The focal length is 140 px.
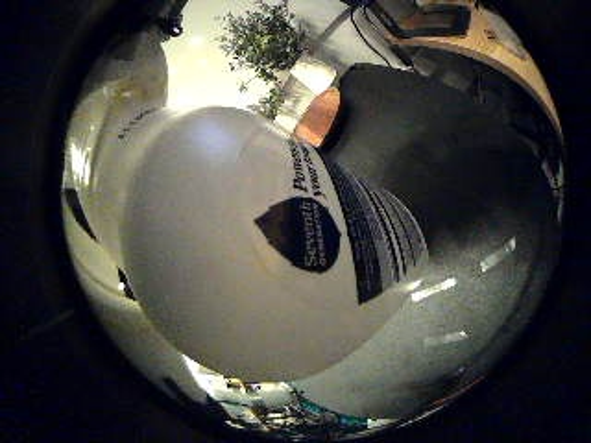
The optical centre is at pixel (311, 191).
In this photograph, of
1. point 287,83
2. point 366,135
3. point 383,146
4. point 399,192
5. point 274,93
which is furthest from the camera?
point 287,83

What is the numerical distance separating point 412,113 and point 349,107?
0.18 m

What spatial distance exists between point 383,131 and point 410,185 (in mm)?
109

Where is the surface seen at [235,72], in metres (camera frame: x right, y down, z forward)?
(-0.298, -0.430, 0.370)

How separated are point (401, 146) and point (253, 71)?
1.790ft

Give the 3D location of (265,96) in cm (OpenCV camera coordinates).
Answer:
(-17.0, -30.8, 39.9)

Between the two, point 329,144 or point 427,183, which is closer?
point 427,183

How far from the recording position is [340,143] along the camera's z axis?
297mm

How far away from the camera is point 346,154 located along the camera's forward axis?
270mm

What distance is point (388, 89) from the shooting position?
222mm

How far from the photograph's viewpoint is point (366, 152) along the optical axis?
22.7 cm

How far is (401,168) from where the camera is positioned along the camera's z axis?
0.549 feet

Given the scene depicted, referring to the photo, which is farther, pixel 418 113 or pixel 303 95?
pixel 303 95

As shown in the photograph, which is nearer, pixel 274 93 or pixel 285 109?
pixel 274 93

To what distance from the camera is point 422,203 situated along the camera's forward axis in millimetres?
133

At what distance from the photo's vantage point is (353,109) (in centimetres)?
29.9

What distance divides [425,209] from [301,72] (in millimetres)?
455

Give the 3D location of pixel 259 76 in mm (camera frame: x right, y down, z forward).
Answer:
(-168, -334, 325)

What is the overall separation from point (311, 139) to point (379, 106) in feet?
0.60

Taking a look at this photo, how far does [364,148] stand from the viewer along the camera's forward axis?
0.765ft

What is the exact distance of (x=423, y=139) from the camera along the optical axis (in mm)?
148

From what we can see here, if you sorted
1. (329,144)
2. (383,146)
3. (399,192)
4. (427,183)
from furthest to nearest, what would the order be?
(329,144)
(383,146)
(399,192)
(427,183)

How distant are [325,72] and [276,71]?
0.520 feet
